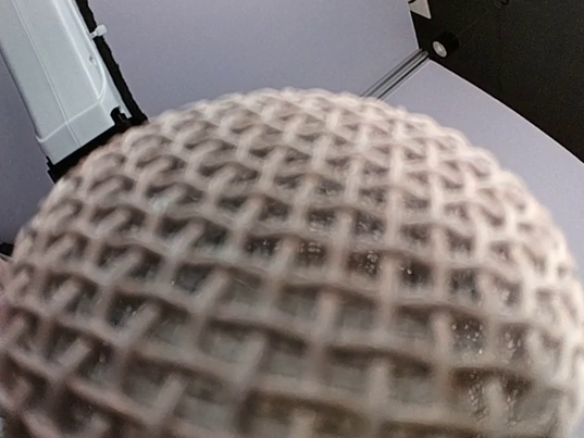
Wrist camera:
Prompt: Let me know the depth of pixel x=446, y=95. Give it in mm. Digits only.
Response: 777

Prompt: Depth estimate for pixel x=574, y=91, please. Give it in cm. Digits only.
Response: 223.6

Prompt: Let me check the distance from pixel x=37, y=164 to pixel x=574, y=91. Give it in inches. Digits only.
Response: 130.4

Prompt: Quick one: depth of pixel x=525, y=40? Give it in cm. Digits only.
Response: 236.5

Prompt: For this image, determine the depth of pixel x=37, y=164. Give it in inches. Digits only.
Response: 20.6

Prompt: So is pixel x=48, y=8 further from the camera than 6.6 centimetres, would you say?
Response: Yes

